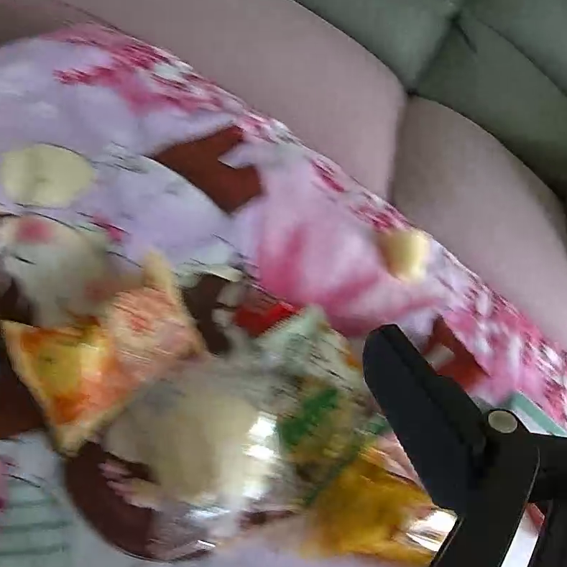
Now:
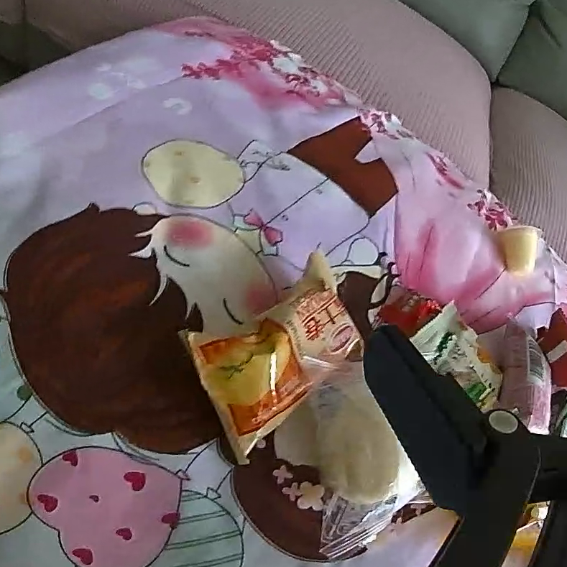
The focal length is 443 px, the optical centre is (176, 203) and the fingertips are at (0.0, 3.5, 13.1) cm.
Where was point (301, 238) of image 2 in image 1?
[146, 237]
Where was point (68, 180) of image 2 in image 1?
out of view
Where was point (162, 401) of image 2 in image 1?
out of view
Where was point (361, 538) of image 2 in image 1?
[197, 540]
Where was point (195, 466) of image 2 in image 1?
[21, 453]
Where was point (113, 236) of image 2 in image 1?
out of view
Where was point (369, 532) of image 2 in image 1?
[208, 535]
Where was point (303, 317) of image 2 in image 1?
[127, 314]
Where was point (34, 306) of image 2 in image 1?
out of view
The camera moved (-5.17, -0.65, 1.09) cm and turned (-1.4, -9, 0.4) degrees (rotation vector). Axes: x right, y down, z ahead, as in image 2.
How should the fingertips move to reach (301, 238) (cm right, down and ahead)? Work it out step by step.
Same point in image 1: (146, 237)
Lens distortion: small
Without the rotation = (146, 237) rotated by (1.4, 9, -0.4) degrees = (216, 226)
Shift in x = 216 − 301 = -85 px
Pixels from centre = 216 − 176 = 40 px
Depth = (focal length × move right − pixels from centre × move ahead) ÷ shift = (443 × (-5.17) − 40 × 1.09) ÷ (-85) = (-2290.31 − 43.6) ÷ (-85) = -2333.91 ÷ (-85) = 27.5 cm
Right of the camera ≈ 8.0 cm
Down from the camera ≈ 2.2 cm
Offset = (right, down, depth) − fingertips = (8.0, 2.2, 27.5) − (0.0, 3.5, 13.1) = (8.0, -1.3, 14.4) cm
Between the fingers? no
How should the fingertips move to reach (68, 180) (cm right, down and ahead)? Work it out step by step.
Same point in image 1: out of view, so can't triangulate
Depth ≈ 26.1 cm
Right of the camera = (x − centre x) × depth ÷ focal length = (68 − 176) × 26.1 ÷ 443 = -6.4 cm
Down from the camera = (y − centre y) × depth ÷ focal length = (180 − 203) × 26.1 ÷ 443 = -1.4 cm
Offset = (right, down, depth) − fingertips = (-6.4, -1.4, 26.1) − (0.0, 3.5, 13.1) = (-6.4, -4.9, 13.0) cm
Between the fingers? no
